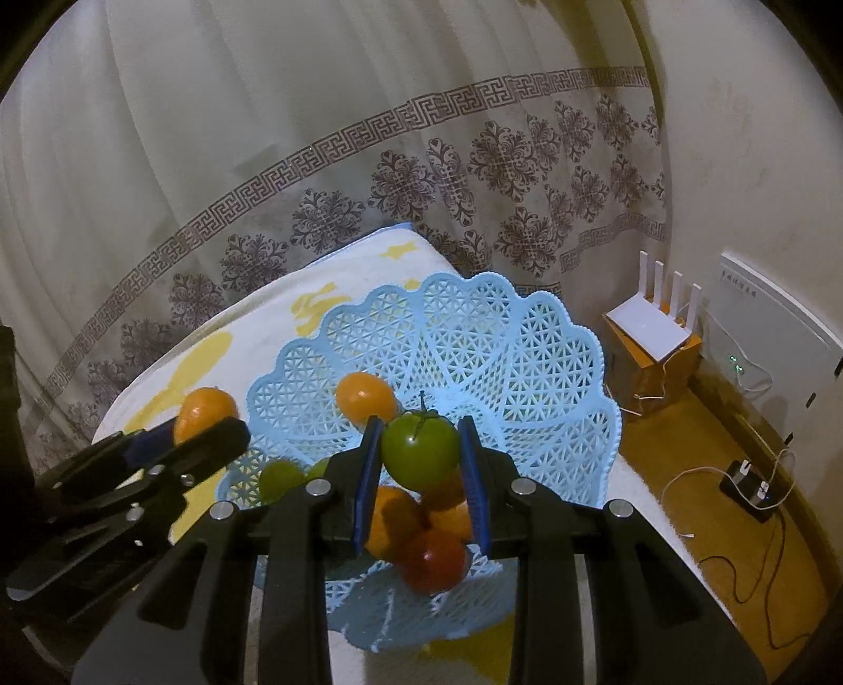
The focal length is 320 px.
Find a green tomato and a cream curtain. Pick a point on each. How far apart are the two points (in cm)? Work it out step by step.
Green tomato: pixel (420, 456), depth: about 10.6 cm
Cream curtain: pixel (264, 158), depth: about 43.5 cm
Difference across the image: about 43.8 cm
Depth difference = 43.5 - 10.6 = 32.9 cm
Straight-line distance = sqrt(difference across the image^2 + depth difference^2) = sqrt(43.8^2 + 32.9^2) = 54.8 cm
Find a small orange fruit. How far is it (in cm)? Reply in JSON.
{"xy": [366, 395], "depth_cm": 19.8}
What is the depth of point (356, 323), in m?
0.24
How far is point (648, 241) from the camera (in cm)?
68.3
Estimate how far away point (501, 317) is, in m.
0.20
